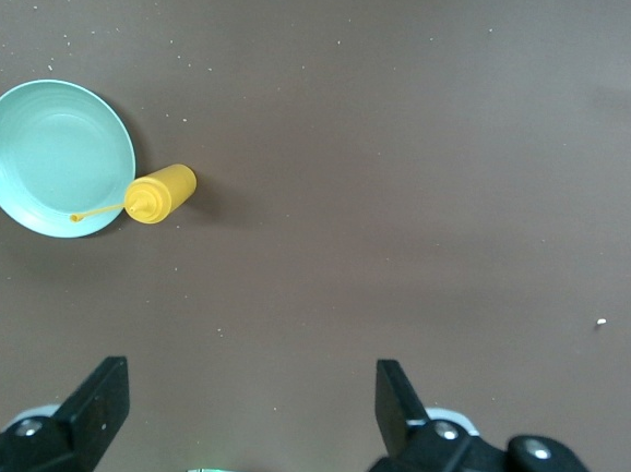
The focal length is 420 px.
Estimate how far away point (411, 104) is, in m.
0.533
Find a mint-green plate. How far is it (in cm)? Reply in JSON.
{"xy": [57, 159], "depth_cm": 54.9}
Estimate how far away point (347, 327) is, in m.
0.602
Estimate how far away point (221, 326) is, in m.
0.603
